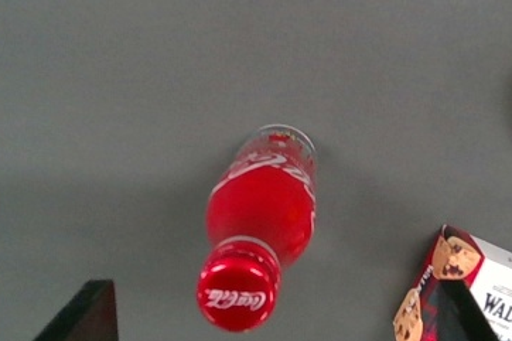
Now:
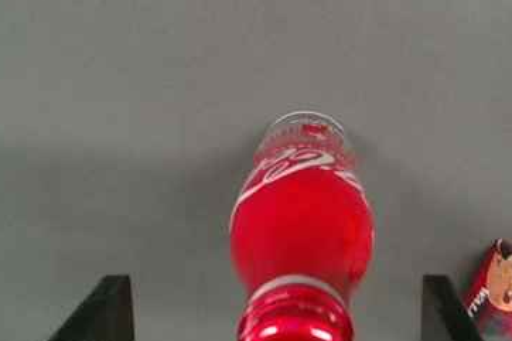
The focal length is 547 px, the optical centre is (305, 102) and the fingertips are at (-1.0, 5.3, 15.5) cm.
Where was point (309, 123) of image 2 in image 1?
[275, 134]
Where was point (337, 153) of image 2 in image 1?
[291, 155]
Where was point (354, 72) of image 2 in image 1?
[314, 91]
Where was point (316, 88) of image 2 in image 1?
[284, 106]
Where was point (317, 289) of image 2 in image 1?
[257, 245]
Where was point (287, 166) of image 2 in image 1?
[247, 165]
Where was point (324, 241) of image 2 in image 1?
[268, 216]
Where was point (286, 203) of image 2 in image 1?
[243, 191]
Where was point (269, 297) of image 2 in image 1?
[222, 248]
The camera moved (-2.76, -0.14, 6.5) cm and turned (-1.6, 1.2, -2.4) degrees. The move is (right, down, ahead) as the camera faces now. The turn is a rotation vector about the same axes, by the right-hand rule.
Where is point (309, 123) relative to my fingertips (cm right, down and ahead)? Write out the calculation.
In image 1: (275, 134)
Lens distortion: small
Without the rotation = (275, 134) rotated by (1.6, -1.2, 2.4) degrees = (263, 117)
Shift in x = 263 - 309 = -46 px
Pixels from centre = 263 - 305 = -42 px
Depth = (focal length · move right - pixels from centre · move ahead) / shift = (547 · (-2.76) - (-42) · 6.5) / (-46) = (-1509.72 - (-273)) / (-46) = -1236.72 / (-46) = 26.9 cm
Right of the camera = (x - centre x) · depth / focal length = (309 - 305) · 26.9 / 547 = 0.2 cm
Down from the camera = (y - centre y) · depth / focal length = (123 - 102) · 26.9 / 547 = 1.0 cm
From the fingertips = (right, down, depth) - fingertips = (0.2, 1.0, 26.9) - (-1.0, 5.3, 15.5) = (1.2, -4.3, 11.4) cm
Would the fingertips close on that exact spot? no
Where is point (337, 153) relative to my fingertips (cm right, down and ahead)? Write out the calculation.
In image 1: (291, 155)
Lens distortion: small
Without the rotation = (291, 155) rotated by (1.6, -1.2, 2.4) degrees = (278, 139)
Shift in x = 278 - 337 = -59 px
Pixels from centre = 278 - 305 = -27 px
Depth = (focal length · move right - pixels from centre · move ahead) / shift = (547 · (-2.76) - (-27) · 6.5) / (-59) = (-1509.72 - (-175.5)) / (-59) = -1334.22 / (-59) = 22.6 cm
Right of the camera = (x - centre x) · depth / focal length = (337 - 305) · 22.6 / 547 = 1.3 cm
Down from the camera = (y - centre y) · depth / focal length = (153 - 102) · 22.6 / 547 = 2.1 cm
From the fingertips = (right, down, depth) - fingertips = (1.3, 2.1, 22.6) - (-1.0, 5.3, 15.5) = (2.3, -3.2, 7.1) cm
Would the fingertips close on that exact spot? no
